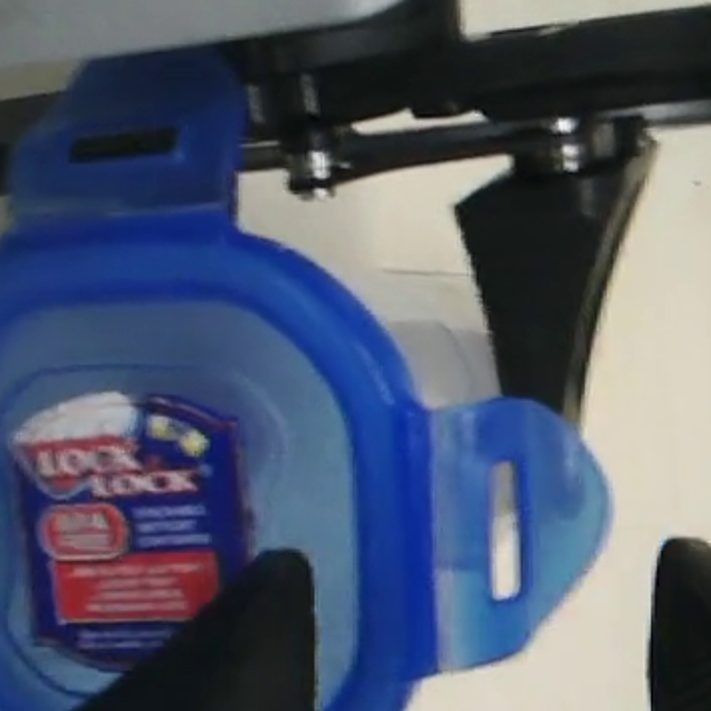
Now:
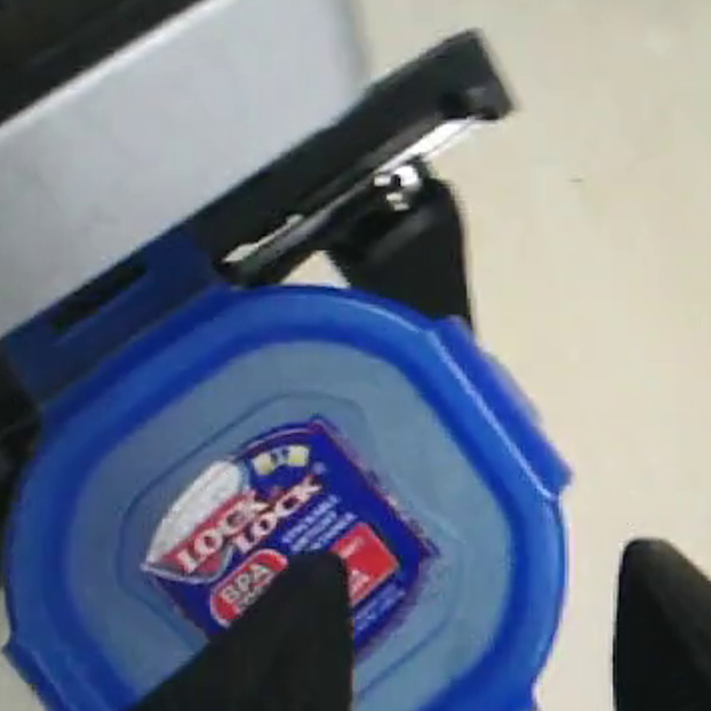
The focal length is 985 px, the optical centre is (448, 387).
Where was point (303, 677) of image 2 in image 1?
on the gripper
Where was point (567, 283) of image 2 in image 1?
[658, 276]
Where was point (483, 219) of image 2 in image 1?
hidden
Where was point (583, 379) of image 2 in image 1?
[645, 375]
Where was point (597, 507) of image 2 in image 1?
[622, 504]
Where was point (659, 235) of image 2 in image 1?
out of view
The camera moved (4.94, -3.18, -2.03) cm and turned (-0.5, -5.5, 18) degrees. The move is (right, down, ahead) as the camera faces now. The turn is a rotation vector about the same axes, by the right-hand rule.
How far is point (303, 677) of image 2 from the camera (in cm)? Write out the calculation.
Same point in image 1: it moves with the camera, so can't triangulate
Estimated depth ~ 9.2 cm
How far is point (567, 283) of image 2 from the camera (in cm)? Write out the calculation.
Same point in image 1: (658, 276)
Lens distortion: small
Corrected for the turn = (658, 276) rotated by (0.5, 5.5, -18) degrees = (710, 189)
Parallax in x = 710 - 567 = 143 px
Pixels from centre = 710 - 448 = 262 px
Depth = (focal length * move right - pixels from centre * move ahead) / parallax = (985 * 4.94 - 262 * (-2.03)) / 143 = (4865.9 - (-531.86)) / 143 = 5397.76 / 143 = 37.7 cm
